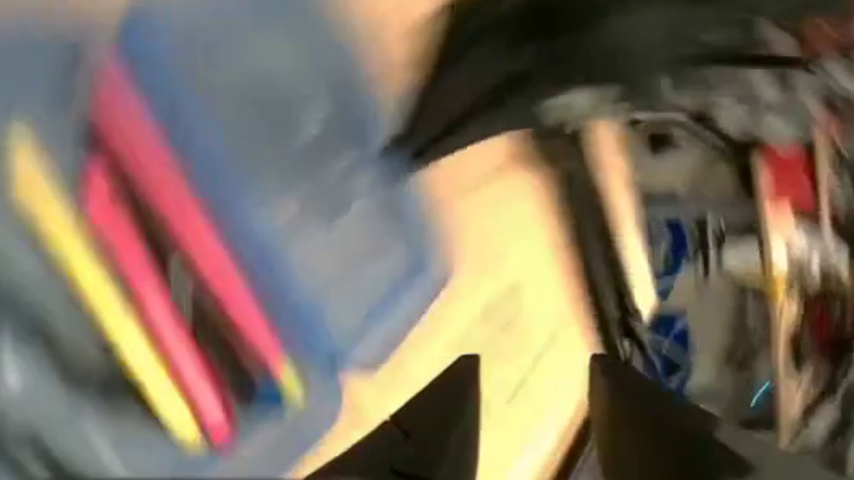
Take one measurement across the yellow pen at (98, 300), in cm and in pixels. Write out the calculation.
Physical size ≈ 12.9 cm
Edge pixels: (6, 137), (177, 440)
Apparent size = √((177 - 6)² + (440 - 137)²) = 348 px
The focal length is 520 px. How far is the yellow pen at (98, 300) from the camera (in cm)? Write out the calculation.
Distance = focal length × physical size / apparent size = 520 × 12.9 / 348 = 19.3 cm
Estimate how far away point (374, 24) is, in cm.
29.5
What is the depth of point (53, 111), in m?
0.185
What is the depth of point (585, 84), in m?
0.245
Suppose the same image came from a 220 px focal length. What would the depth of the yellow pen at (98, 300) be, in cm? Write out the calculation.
Distance = focal length × physical size / apparent size = 220 × 12.9 / 348 = 8.2 cm
